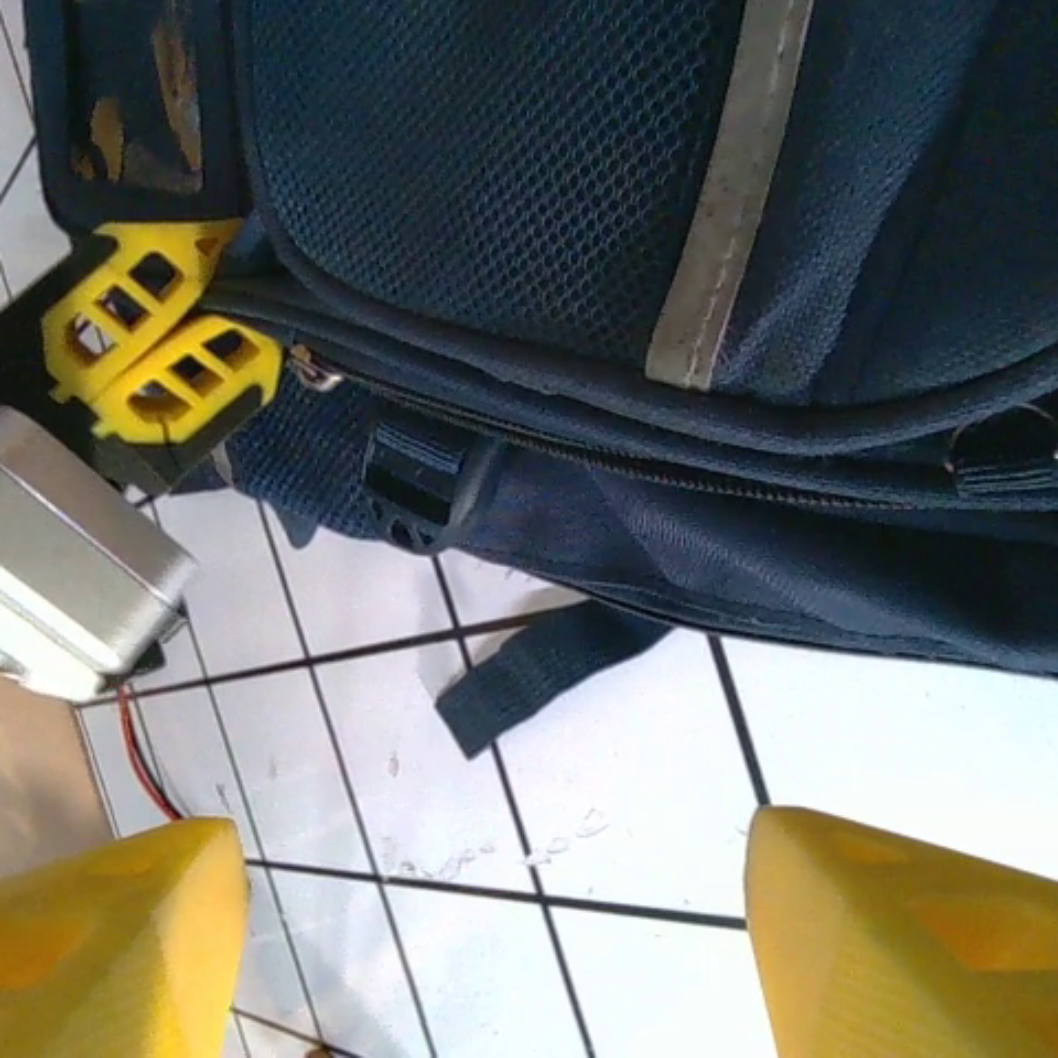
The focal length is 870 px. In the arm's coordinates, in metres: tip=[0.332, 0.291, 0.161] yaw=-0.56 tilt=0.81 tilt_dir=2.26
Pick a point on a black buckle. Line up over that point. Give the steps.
Black buckle: pixel (424, 463)
Going straight down, the gripper lands at: (946, 575)
Gap right in the picture ~ -0.086 m
Gap up in the picture ~ 0.026 m
Picture right, in the arm's axes = (cos(yaw), sin(yaw)) = (cos(-0.56), sin(-0.56)) = (0.847, -0.531)
Picture up, in the arm's axes = (-sin(yaw), cos(yaw)) = (0.531, 0.847)
Move = gap right * picture right + gap up * picture up = -0.086 * (0.847, -0.531) + 0.026 * (0.531, 0.847) = (-0.059, 0.068) m
Target = tip + move = (0.332, 0.291) + (-0.059, 0.068) = (0.273, 0.359) m
Distance to move = sqrt((-0.059)**2 + 0.068**2) = 0.090 m
Lined up already (within 0.02 m)? 0.090 >= 0.02, so no
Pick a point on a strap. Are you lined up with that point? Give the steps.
Strap: pixel (567, 644)
Going straight down, the gripper lands at: (946, 575)
Gap right in the picture ~ -0.104 m
Gap up in the picture ~ -0.041 m
Picture right, in the arm's axes = (cos(yaw), sin(yaw)) = (cos(-0.56), sin(-0.56)) = (0.847, -0.531)
Picture up, in the arm's axes = (-sin(yaw), cos(yaw)) = (0.531, 0.847)
Move = gap right * picture right + gap up * picture up = -0.104 * (0.847, -0.531) + (-0.041) * (0.531, 0.847) = (-0.110, 0.020) m
Target = tip + move = (0.332, 0.291) + (-0.110, 0.020) = (0.222, 0.311) m
Distance to move = sqrt((-0.110)**2 + 0.020**2) = 0.112 m
Lined up (within 0.02 m)? 0.112 >= 0.02, so no
